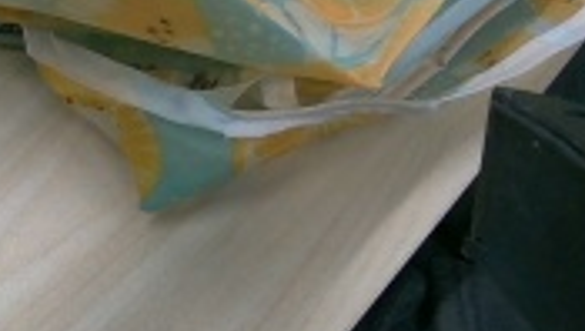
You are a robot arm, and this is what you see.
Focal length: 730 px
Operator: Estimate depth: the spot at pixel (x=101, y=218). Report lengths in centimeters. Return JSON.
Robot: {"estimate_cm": 16.6}
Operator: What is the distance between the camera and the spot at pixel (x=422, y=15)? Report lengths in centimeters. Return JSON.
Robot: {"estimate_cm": 14.1}
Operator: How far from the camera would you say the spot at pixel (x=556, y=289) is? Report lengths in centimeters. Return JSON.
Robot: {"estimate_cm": 8.9}
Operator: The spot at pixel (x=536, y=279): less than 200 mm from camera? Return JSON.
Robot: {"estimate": true}
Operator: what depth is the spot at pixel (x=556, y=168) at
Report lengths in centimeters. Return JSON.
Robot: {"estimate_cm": 8.7}
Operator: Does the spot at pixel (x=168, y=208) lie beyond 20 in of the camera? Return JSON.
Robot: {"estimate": false}
